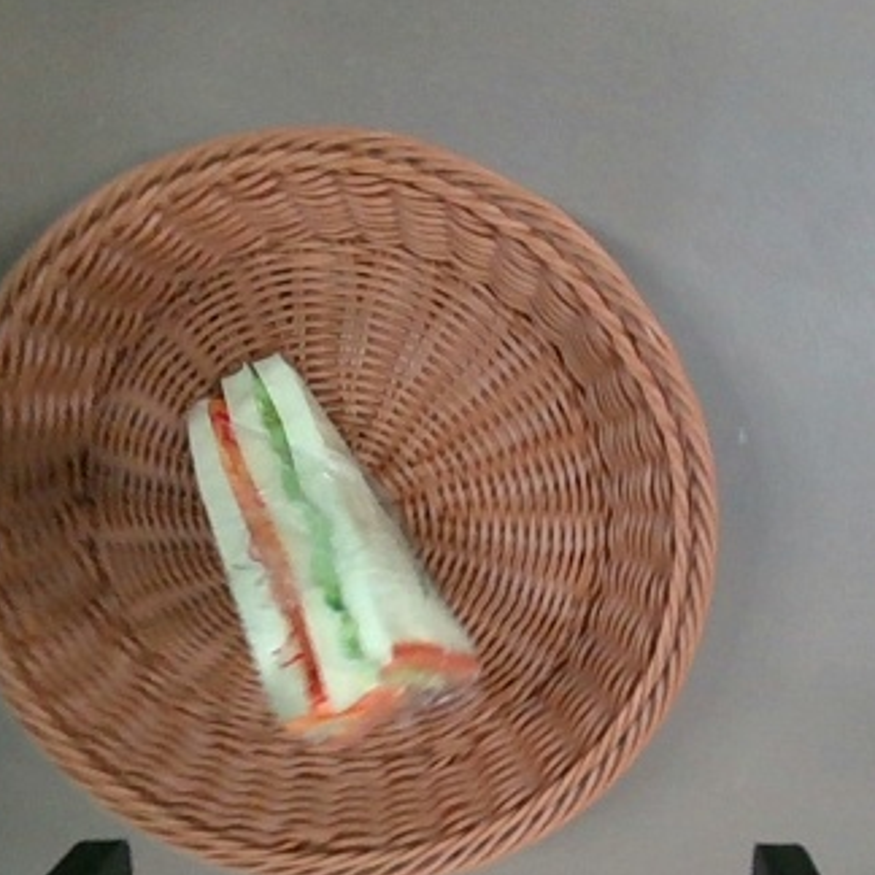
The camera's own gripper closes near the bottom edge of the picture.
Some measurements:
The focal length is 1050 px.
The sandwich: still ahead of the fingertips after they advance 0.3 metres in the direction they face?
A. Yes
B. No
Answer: B
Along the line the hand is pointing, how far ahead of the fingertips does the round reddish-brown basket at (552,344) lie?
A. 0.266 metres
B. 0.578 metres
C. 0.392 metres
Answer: A
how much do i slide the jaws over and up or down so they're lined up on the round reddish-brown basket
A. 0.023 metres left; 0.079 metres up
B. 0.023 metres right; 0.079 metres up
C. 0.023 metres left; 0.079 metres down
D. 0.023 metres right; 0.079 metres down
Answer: B
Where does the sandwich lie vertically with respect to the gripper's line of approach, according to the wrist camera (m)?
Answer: 0.009 metres up
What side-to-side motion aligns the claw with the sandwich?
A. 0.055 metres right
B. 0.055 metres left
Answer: B
